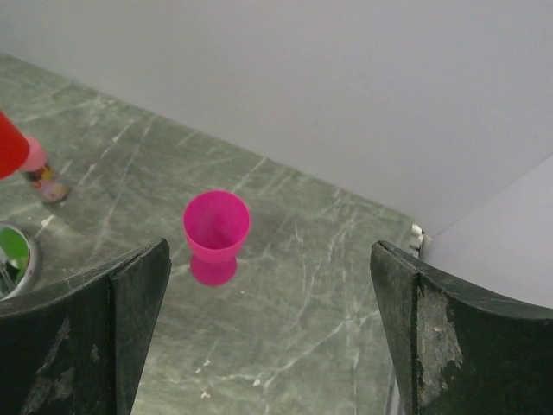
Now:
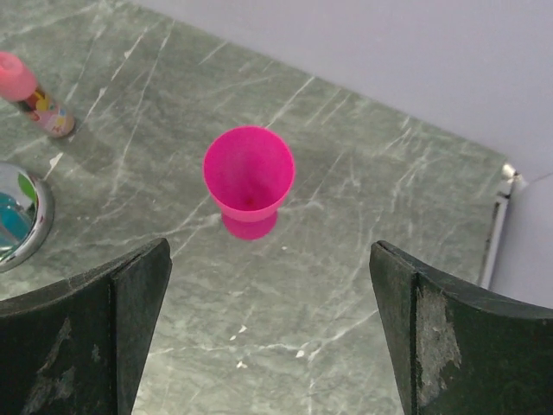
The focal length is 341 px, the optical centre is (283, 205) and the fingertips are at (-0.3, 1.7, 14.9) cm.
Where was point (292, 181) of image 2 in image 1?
[248, 230]
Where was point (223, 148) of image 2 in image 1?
[197, 206]
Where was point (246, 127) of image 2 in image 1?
[216, 191]
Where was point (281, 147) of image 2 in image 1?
[241, 207]
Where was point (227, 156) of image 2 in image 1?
[200, 212]
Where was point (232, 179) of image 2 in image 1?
[202, 231]
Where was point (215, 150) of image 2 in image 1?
[191, 208]
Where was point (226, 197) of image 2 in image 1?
[198, 242]
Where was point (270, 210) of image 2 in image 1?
[233, 251]
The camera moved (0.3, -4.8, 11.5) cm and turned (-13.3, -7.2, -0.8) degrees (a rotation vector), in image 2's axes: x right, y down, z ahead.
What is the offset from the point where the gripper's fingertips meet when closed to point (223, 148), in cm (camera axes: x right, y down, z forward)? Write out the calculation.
In image 1: (197, 206)
Lens distortion: small
With the camera's turn undone = (197, 206) rotated by (13.3, 7.2, 0.8) degrees = (240, 125)
Parallax in y = 125 - 148 = -23 px
Pixels from centre = 125 - 205 = -80 px
Depth = (focal length × move down - pixels from centre × move ahead) / parallax = (341 × (-4.8) - (-80) × 11.5) / (-23) = (-1636.8 - (-920)) / (-23) = -716.8 / (-23) = 31.2 cm
Right of the camera = (x - centre x) × depth / focal length = (223 - 283) × 31.2 / 341 = -5.5 cm
Down from the camera = (y - centre y) × depth / focal length = (148 - 205) × 31.2 / 341 = -5.2 cm
Offset = (right, down, depth) - fingertips = (-5.5, -5.2, 31.2) - (-0.3, 1.7, 14.9) = (-5.2, -6.9, 16.3) cm
If I closed now, would that point be between the fingertips? no
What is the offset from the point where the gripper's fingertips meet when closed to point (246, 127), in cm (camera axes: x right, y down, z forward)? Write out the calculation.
In image 1: (216, 191)
Lens distortion: small
With the camera's turn undone = (216, 191) rotated by (13.3, 7.2, 0.8) degrees = (259, 110)
Parallax in y = 110 - 127 = -17 px
Pixels from centre = 110 - 205 = -95 px
Depth = (focal length × move down - pixels from centre × move ahead) / parallax = (341 × (-4.8) - (-95) × 11.5) / (-17) = (-1636.8 - (-1092.5)) / (-17) = -544.3 / (-17) = 32.0 cm
Right of the camera = (x - centre x) × depth / focal length = (246 - 283) × 32.0 / 341 = -3.5 cm
Down from the camera = (y - centre y) × depth / focal length = (127 - 205) × 32.0 / 341 = -7.3 cm
Offset = (right, down, depth) - fingertips = (-3.5, -7.3, 32.0) - (-0.3, 1.7, 14.9) = (-3.2, -9.0, 17.1) cm
If I closed now, would that point be between the fingertips? no
